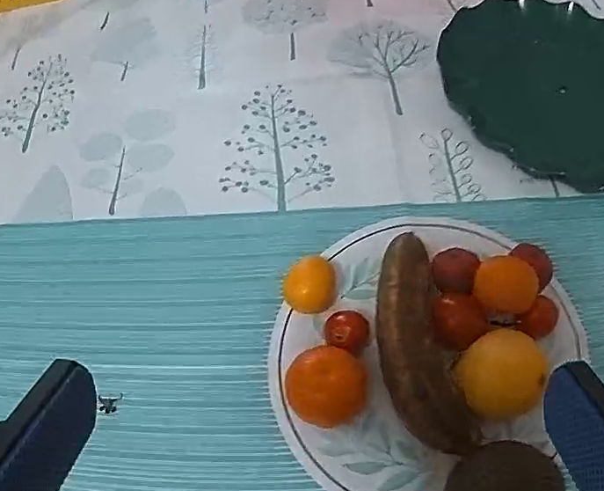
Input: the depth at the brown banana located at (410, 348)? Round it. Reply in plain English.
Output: 29 centimeters, roughly.
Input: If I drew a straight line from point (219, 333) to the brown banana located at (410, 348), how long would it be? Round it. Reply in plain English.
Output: The distance is about 12 centimeters.
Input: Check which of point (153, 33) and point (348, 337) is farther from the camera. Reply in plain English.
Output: Point (153, 33), I'd say.
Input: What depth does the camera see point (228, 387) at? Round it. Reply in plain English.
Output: About 32 centimeters from the camera.
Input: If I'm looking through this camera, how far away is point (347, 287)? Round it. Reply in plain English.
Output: The camera is 35 centimeters from point (347, 287).
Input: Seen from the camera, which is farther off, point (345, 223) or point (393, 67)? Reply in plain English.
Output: Looks like point (393, 67).
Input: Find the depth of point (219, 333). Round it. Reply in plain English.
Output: 34 centimeters, roughly.
